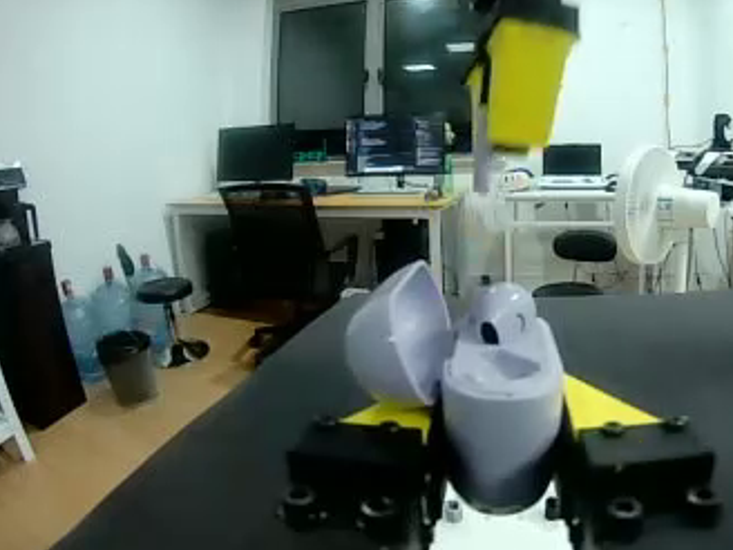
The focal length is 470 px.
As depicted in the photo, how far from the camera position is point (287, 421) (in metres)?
0.41

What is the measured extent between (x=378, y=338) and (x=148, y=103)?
2.82 m

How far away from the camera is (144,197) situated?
8.147 feet

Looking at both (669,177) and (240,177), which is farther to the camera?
(240,177)

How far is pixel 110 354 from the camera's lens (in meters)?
1.80

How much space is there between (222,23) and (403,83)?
54.22 inches

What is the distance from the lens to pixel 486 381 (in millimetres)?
90

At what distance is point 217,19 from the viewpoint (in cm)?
278.8

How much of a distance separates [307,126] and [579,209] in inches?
78.18

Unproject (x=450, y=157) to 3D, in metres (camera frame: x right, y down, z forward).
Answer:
(0.490, -0.697, 2.705)

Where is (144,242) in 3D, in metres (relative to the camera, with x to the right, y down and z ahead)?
(-1.301, -0.133, 2.505)

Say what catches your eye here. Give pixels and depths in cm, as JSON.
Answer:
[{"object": "glossy lavender earbud case", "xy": [499, 381], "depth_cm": 9.0}]

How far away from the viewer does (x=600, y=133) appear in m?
2.43

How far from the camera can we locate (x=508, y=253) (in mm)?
2395

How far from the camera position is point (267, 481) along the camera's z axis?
0.32m

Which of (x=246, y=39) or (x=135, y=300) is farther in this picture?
(x=246, y=39)

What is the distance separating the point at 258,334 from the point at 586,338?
2075 millimetres

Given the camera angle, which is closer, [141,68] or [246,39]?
[141,68]
